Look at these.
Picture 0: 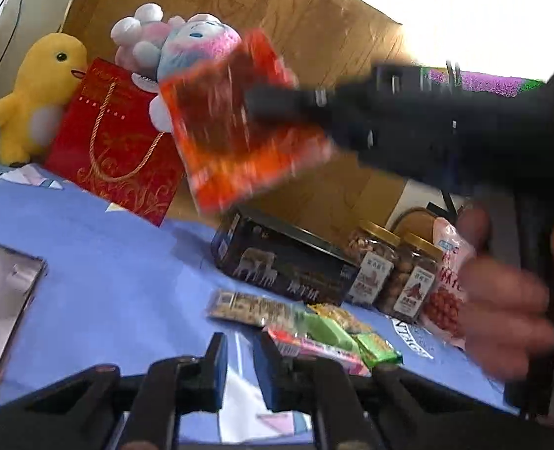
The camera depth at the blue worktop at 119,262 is 14.3 in.
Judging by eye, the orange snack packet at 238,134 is 7.2 in from the camera.
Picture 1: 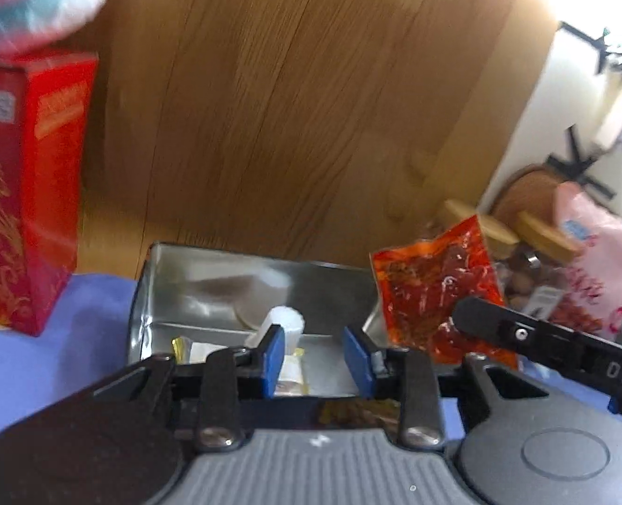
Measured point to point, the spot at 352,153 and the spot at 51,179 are 10.1 in apart.
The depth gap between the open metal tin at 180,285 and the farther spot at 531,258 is 3.1 in.
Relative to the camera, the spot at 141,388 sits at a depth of 3.1 in.
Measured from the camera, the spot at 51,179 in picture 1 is 7.4 in away.
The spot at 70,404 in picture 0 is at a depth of 2.8 in.
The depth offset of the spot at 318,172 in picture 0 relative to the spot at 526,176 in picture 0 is 23.1 in.
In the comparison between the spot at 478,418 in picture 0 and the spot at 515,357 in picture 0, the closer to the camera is the spot at 478,418 in picture 0.
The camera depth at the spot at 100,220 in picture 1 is 11.8 in.
